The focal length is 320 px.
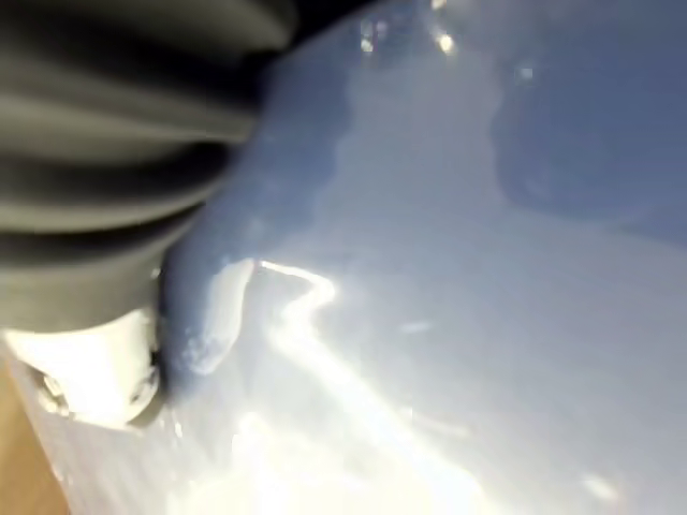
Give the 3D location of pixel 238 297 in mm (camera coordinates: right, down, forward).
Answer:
(-30, 9, 101)

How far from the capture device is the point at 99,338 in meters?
0.096

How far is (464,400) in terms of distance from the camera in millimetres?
78

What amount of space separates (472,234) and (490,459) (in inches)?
2.25

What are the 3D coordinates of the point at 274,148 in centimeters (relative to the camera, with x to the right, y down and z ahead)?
(-1.5, -3.0, 8.1)

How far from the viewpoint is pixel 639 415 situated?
0.208ft

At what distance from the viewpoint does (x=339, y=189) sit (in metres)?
0.074

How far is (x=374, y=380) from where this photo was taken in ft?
0.284

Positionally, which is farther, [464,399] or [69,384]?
[69,384]

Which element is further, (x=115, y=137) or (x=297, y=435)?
(x=297, y=435)

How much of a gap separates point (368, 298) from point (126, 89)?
0.208 ft

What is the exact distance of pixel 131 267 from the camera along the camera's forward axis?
0.273 ft

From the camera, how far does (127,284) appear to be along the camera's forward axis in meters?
0.087

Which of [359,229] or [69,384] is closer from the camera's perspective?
[359,229]

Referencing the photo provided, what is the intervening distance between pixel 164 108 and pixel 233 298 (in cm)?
5.6

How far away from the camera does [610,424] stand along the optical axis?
0.217ft

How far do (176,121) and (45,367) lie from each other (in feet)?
0.284

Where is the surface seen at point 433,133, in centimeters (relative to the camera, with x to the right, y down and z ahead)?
(1.9, -2.6, 6.2)

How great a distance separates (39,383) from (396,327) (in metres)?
0.123

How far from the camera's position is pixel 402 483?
9.7 cm

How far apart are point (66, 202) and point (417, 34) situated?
7.4 cm
